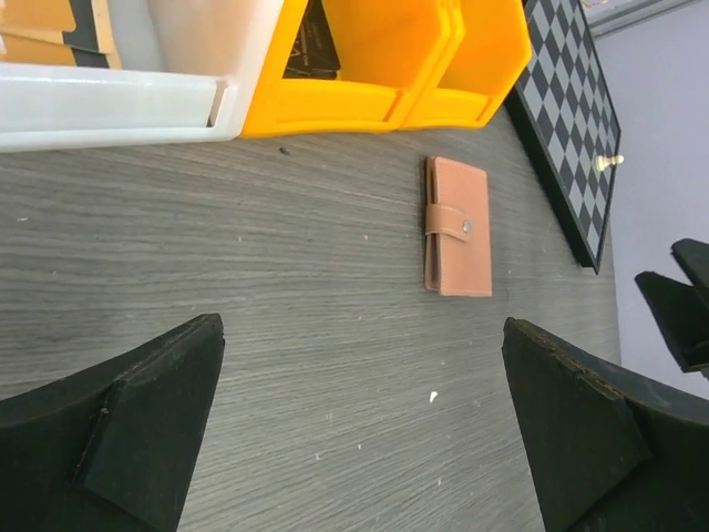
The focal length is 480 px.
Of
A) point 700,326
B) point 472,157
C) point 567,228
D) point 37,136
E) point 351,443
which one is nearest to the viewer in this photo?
point 37,136

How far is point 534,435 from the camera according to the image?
12.0 cm

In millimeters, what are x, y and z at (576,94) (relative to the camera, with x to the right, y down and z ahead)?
(286, -220, 602)

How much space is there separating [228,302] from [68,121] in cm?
10.6

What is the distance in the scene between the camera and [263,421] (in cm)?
24.3

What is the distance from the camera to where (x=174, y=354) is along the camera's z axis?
4.48 inches

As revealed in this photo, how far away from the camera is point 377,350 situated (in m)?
0.312

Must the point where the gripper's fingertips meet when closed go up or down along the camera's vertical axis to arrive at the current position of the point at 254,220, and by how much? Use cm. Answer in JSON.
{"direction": "up", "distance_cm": 4.3}

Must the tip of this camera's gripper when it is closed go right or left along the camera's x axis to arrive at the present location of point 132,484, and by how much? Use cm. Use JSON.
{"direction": "left", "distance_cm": 4.5}

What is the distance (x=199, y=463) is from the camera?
217mm

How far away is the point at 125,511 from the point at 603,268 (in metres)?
0.733

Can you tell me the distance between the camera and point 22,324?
174 mm

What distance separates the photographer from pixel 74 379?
0.307ft

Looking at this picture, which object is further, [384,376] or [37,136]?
[384,376]

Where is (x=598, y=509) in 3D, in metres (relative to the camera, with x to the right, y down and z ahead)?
(0.045, 0.045, 0.086)

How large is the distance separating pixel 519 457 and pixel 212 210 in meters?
0.369

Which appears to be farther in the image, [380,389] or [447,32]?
[380,389]

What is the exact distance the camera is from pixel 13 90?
0.142m

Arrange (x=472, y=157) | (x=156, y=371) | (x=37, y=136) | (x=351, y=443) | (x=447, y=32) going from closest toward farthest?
(x=156, y=371) → (x=37, y=136) → (x=447, y=32) → (x=351, y=443) → (x=472, y=157)

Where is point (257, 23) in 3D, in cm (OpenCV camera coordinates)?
(-3.6, -9.0, 17.9)

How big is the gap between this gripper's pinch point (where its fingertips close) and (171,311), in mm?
106

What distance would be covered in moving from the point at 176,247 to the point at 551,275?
0.446m

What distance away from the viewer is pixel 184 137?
19.4 cm

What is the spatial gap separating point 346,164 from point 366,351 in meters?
0.120

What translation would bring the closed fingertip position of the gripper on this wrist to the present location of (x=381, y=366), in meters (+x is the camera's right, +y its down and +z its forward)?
(0.016, 0.047, 0.164)

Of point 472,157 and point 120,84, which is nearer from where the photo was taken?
point 120,84
